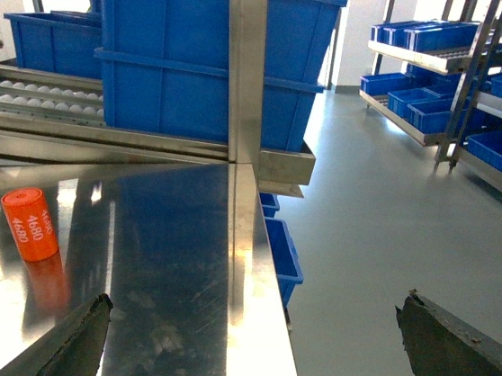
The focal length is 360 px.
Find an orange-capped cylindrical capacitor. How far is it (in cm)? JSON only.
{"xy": [25, 206], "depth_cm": 42.5}
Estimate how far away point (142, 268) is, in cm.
45.4
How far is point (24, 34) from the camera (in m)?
1.137
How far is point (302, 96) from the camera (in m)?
0.768
